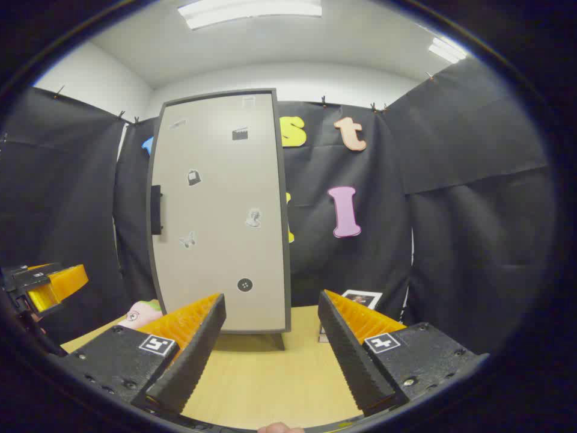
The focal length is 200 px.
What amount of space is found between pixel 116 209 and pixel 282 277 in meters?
1.169

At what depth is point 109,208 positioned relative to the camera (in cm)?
81.4

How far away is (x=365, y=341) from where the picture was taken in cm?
7.1

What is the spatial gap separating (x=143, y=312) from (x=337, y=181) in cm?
112.7

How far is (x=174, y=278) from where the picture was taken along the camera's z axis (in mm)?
432

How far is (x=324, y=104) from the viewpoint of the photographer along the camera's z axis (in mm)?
1070

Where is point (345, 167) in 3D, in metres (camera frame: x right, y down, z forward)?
(0.310, -0.297, 0.975)

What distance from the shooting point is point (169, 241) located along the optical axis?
1.426ft

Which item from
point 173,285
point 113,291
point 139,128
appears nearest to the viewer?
point 173,285

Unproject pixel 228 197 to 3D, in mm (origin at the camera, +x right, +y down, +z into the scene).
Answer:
(-145, -53, 452)

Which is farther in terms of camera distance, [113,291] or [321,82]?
[321,82]

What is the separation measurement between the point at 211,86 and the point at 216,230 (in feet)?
5.190

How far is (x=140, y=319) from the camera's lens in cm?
45.8

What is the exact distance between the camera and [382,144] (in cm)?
97.4

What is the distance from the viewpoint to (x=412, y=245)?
0.875 metres

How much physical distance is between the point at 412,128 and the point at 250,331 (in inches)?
50.35

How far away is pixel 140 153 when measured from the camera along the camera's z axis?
0.961m

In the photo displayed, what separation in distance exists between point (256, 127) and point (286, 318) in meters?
0.602

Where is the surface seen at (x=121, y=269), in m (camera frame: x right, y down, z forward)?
(-1.036, 0.378, 0.818)

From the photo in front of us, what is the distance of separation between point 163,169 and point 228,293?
16.99 inches

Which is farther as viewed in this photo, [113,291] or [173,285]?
[113,291]

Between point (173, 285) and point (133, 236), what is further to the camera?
point (133, 236)

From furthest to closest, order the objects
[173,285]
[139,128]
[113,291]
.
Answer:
[139,128] → [113,291] → [173,285]
